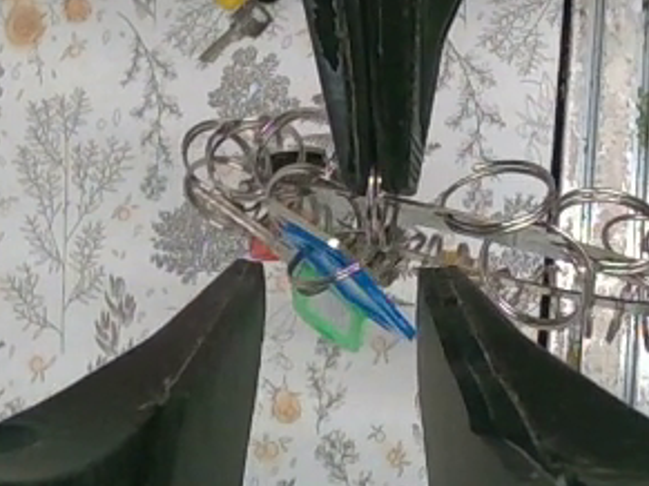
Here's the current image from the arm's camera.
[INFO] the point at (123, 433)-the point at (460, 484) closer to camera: point at (123, 433)
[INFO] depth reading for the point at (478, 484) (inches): 3.3
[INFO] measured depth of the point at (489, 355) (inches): 3.9
